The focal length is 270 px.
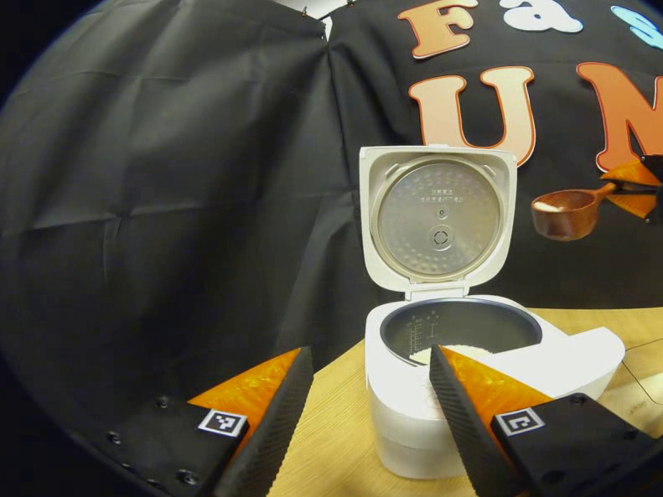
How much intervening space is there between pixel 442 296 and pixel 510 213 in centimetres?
18.8

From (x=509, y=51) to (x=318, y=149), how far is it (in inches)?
25.59

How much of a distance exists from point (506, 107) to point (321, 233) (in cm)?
63.4

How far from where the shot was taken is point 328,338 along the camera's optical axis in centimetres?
79.2

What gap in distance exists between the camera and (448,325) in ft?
1.293

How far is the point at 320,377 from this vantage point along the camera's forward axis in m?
0.453

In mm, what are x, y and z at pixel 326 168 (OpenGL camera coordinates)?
(-20, 283, -800)

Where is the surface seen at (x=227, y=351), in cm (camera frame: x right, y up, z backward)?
(-28.0, -30.6, -62.2)

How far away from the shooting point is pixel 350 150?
81.9cm

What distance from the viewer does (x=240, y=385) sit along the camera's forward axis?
103 millimetres

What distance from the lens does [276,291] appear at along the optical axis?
71.4cm

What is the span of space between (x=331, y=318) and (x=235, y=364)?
33.0cm

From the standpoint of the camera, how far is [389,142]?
0.766m

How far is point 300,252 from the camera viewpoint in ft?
2.501

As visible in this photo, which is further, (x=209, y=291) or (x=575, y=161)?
(x=209, y=291)

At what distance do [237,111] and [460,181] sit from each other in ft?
1.975

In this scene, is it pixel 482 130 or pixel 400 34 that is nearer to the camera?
pixel 482 130

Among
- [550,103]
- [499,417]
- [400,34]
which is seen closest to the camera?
[499,417]

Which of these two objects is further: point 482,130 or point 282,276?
point 282,276

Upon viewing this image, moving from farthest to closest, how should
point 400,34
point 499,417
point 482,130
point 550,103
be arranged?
point 400,34 > point 482,130 > point 550,103 > point 499,417

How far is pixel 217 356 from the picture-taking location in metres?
0.603

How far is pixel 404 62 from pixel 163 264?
90.2 centimetres

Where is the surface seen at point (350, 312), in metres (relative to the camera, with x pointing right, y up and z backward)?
(0.057, -0.228, -0.819)
